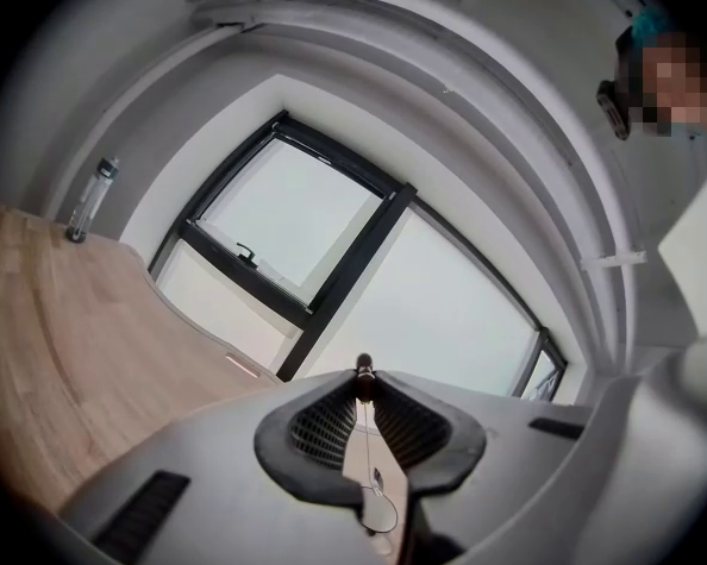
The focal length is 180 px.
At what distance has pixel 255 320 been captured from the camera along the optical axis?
820mm

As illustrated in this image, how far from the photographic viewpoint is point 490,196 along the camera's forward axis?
0.703 m

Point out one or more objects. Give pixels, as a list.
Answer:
- bottle (88, 199)

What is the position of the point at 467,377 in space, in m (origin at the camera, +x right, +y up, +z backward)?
(0.760, -0.647, -0.998)

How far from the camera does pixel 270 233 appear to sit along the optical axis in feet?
2.847

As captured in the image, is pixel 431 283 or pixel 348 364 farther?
pixel 431 283

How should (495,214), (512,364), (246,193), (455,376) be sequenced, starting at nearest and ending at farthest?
(495,214) → (246,193) → (455,376) → (512,364)

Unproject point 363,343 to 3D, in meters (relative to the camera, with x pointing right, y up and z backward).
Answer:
(0.051, -0.319, -0.912)

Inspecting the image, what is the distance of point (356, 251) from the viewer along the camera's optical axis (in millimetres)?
831

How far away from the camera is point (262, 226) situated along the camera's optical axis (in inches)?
33.95

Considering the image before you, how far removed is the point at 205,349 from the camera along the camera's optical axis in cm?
38.9

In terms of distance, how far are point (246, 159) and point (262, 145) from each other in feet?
0.411

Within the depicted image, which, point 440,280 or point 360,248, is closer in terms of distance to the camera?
point 360,248

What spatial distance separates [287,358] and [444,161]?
1.145m

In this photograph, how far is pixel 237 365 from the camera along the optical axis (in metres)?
0.427

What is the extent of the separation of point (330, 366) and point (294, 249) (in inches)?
24.90

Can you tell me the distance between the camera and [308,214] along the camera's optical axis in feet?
2.952

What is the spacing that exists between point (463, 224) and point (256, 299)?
1.187 metres
